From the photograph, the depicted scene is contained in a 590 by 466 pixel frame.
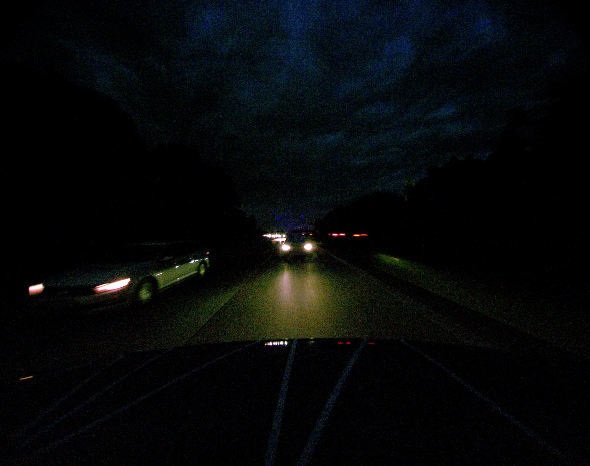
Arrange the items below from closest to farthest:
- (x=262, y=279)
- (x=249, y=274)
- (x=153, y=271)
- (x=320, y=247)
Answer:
(x=153, y=271), (x=262, y=279), (x=249, y=274), (x=320, y=247)

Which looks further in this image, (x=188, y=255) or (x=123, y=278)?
(x=188, y=255)

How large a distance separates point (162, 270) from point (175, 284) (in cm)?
65

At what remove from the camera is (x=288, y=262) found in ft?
39.5

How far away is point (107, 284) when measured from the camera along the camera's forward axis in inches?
162

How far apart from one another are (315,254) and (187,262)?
34.1 ft

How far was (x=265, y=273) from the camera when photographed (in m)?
8.74

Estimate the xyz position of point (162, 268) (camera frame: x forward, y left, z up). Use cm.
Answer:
(521, 337, -84)

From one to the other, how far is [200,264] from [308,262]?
20.0 feet

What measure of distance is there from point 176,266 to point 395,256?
6825 mm

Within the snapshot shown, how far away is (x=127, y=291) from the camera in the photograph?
14.2 ft

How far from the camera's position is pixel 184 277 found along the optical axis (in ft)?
19.9

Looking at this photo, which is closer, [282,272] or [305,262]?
[282,272]

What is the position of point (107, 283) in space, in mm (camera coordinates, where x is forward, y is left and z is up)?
(4137, 3766, -970)

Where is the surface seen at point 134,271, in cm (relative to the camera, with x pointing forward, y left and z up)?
(475, 372, -82)

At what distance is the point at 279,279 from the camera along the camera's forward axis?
7537 millimetres

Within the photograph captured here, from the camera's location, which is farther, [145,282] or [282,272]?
[282,272]

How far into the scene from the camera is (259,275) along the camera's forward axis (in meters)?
8.41

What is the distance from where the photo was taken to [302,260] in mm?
12269

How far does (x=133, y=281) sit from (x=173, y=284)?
4.20 feet

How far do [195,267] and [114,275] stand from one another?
234cm

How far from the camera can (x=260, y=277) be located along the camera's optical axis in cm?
802

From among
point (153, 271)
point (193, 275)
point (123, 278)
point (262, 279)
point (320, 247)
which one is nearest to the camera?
point (123, 278)
